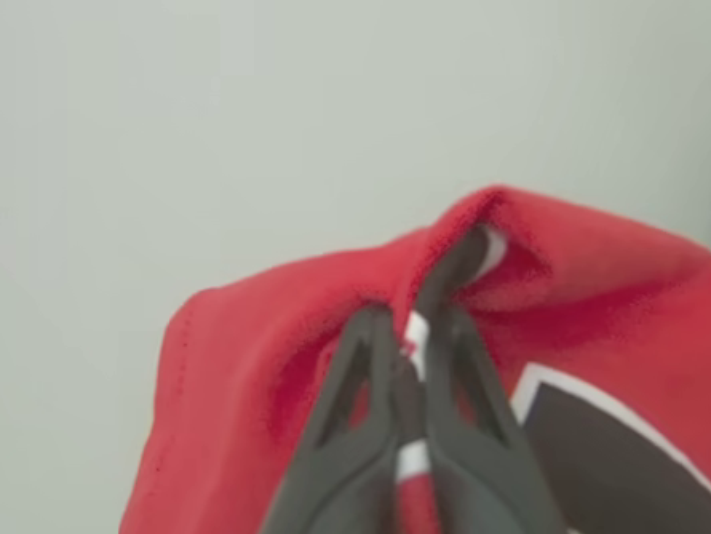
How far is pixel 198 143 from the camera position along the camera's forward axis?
387 millimetres

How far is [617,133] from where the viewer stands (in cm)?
50.0

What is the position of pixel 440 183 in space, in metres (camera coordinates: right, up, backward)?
(0.049, 0.048, -0.453)

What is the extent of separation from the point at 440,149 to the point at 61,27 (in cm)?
20.5

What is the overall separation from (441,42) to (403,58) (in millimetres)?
25

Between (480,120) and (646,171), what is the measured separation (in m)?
0.146

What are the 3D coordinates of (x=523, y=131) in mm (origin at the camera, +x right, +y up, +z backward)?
(101, 81, -467)

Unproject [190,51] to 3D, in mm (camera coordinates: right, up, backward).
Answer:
(-77, 101, -371)

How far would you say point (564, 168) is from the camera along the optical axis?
0.490m

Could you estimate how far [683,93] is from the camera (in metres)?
0.515

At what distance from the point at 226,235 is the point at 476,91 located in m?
0.163

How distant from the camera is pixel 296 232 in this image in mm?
425

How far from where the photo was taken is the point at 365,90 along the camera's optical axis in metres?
0.415

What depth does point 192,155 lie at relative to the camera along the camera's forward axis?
1.272ft

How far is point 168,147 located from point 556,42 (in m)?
0.234

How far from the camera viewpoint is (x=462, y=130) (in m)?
0.449

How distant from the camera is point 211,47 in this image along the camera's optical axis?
374 millimetres
